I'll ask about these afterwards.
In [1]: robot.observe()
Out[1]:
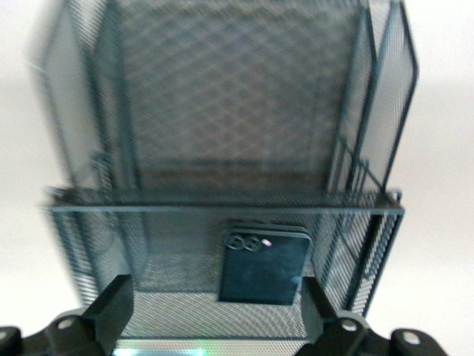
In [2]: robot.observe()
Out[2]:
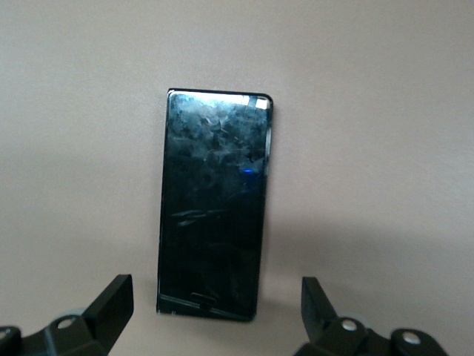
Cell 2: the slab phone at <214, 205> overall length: 152 mm
